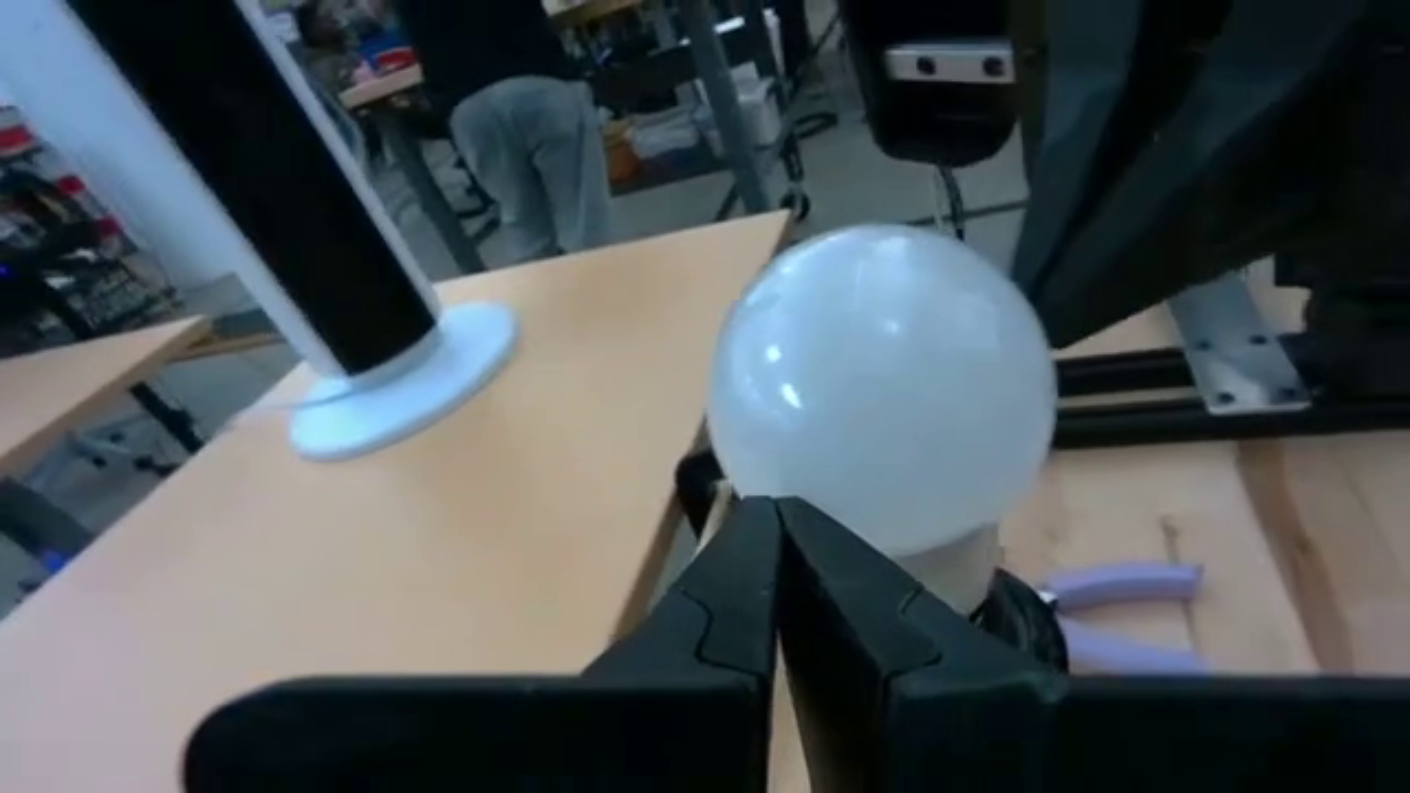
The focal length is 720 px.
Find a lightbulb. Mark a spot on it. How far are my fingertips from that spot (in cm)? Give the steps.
Where the fingertips would meet: at (777, 527), depth ≈ 11.0 cm
Lightbulb: at (884, 386), depth ≈ 10.9 cm
Ahead = object depth - fingertip depth = 10.9 - 11.0 = -0.1 cm
Right of the fingertips ≈ 1.6 cm
Down from the fingertips ≈ -2.2 cm
Distance = √(ahead² + right² + down²) = √((-0.1)² + 1.6² + (-2.2)²) = 2.7 cm
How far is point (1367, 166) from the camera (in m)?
0.13
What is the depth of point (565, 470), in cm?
61.7
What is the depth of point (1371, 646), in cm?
31.4
